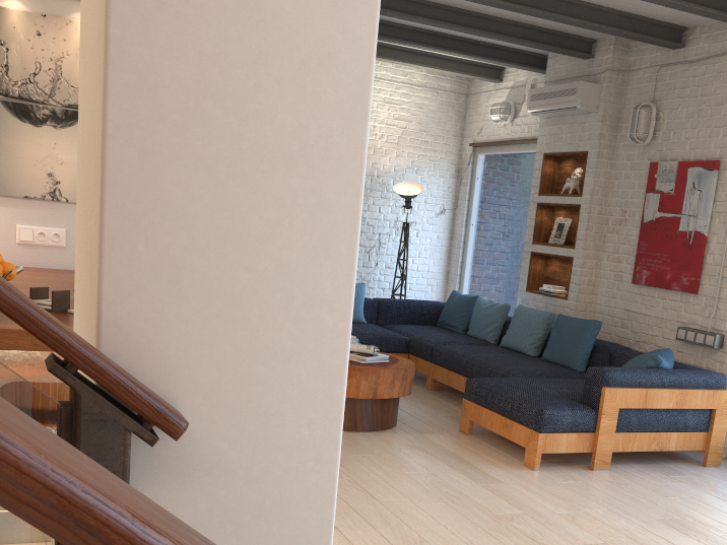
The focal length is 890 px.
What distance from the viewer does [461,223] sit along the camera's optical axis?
9.95 metres

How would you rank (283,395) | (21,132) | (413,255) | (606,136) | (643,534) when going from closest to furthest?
(283,395) → (643,534) → (21,132) → (606,136) → (413,255)

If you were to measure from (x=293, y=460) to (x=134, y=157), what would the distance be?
23.4 inches

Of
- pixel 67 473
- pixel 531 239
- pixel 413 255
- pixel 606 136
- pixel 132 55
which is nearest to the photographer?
pixel 67 473

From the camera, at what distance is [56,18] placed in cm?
534

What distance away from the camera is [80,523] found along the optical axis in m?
0.52

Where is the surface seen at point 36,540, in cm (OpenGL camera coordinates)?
(-53, -43, -142)

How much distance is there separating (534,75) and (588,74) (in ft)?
3.84

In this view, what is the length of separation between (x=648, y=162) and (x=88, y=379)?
6262mm

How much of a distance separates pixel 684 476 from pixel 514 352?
2.21 m

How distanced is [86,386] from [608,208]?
666cm

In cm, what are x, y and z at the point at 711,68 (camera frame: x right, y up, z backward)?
(252, 146, -658)

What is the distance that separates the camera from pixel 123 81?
1.48 metres

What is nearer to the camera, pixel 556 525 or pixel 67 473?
pixel 67 473

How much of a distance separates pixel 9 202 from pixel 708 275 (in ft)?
15.3

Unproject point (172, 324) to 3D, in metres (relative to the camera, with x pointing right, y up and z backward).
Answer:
(-0.32, -0.09, -1.53)

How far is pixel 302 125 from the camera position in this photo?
1.59 metres

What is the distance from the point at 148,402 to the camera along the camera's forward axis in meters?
1.42

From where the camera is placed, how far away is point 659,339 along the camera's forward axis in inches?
267

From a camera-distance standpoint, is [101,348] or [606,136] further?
[606,136]

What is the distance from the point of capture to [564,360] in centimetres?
682

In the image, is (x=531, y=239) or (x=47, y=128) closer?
(x=47, y=128)

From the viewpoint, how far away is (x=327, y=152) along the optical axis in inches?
63.3
